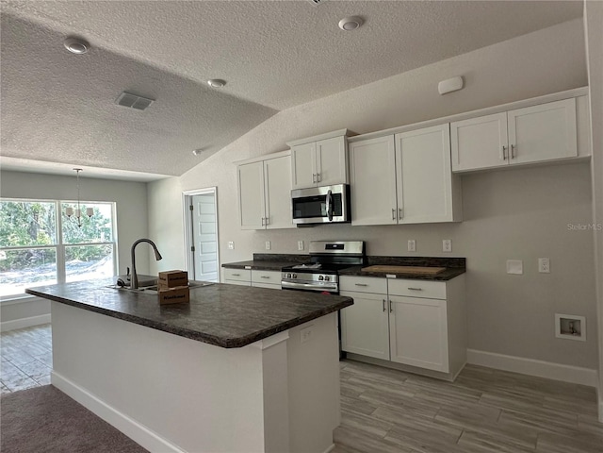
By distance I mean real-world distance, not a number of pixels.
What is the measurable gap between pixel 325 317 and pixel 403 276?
3.92 ft

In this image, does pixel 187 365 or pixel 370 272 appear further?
pixel 370 272

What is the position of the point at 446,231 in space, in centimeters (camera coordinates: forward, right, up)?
(331, 138, -5)

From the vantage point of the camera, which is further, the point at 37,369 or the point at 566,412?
the point at 37,369

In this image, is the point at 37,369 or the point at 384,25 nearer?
the point at 384,25

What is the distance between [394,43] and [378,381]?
2.85 m

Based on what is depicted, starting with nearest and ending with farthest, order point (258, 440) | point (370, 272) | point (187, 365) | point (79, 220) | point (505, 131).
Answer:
point (258, 440) → point (187, 365) → point (505, 131) → point (370, 272) → point (79, 220)

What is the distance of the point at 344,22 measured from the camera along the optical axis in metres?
2.57

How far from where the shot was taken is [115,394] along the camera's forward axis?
2.40 metres

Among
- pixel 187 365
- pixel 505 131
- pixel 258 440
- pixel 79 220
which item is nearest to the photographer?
pixel 258 440

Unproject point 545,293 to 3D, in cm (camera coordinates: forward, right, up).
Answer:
(288, 203, -56)

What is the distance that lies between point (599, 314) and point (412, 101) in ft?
7.69

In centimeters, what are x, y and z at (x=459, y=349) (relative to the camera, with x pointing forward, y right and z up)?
(304, 138, -108)

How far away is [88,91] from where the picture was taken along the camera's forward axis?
3.28 metres

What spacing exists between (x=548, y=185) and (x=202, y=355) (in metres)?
2.91

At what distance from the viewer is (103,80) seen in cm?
319

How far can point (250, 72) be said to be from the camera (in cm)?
334

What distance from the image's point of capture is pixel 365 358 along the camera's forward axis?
3336 mm

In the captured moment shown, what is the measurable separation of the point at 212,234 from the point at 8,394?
369 cm

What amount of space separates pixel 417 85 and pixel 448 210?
1342mm

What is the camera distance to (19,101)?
321 cm

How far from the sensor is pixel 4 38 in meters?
2.53

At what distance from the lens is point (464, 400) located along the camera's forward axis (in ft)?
8.43
